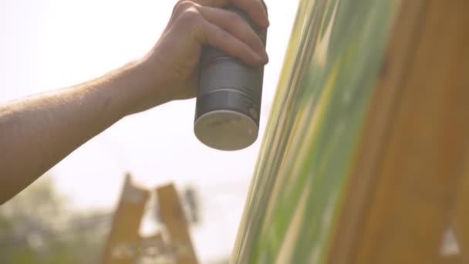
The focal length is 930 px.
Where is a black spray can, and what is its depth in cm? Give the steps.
Pixel: (229, 98)
Endpoints: (223, 149), (238, 10)
Size in pixels = √((238 − 223)² + (149 − 10)²) = 140 px
Physical size ≈ 14.0 cm
Depth = focal length × physical size / size in pixels = 930 × 14.0 / 140 = 93.0 cm
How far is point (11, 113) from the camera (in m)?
1.060
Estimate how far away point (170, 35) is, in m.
1.103
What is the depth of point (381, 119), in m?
0.530
